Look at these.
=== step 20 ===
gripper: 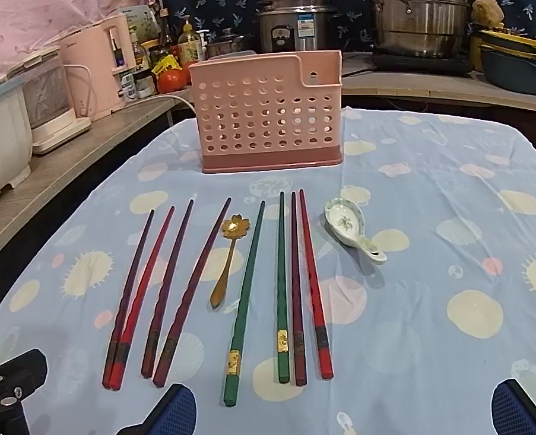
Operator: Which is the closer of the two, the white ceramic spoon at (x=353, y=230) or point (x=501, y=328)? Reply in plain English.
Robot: Point (x=501, y=328), by the look of it.
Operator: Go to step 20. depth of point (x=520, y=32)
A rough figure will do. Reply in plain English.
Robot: It's about 913mm away.
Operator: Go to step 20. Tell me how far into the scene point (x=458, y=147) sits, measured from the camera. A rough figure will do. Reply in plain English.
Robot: Around 492mm.
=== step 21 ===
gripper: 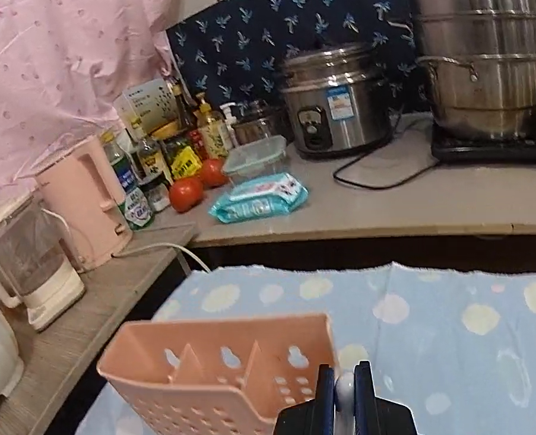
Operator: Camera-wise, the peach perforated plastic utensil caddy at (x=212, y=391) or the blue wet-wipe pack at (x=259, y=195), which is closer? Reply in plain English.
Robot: Closer: the peach perforated plastic utensil caddy
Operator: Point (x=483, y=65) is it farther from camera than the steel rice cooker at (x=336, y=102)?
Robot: no
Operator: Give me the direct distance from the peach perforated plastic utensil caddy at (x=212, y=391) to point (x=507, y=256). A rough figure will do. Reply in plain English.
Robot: The distance is about 574mm.
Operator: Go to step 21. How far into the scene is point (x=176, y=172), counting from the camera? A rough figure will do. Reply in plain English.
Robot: The depth is 1052mm.
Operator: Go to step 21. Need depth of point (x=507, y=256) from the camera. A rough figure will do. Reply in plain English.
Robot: It's roughly 552mm from the lens.
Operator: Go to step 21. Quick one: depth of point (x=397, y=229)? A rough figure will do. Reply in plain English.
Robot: It's about 529mm away.
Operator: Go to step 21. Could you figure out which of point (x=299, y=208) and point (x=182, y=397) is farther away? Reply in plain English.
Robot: The more distant is point (x=299, y=208).
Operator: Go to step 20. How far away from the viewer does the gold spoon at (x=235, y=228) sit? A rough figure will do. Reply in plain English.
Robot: 361mm.
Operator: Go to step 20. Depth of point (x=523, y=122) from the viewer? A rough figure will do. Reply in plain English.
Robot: I'd say 742mm.
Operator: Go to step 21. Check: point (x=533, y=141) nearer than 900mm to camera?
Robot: yes
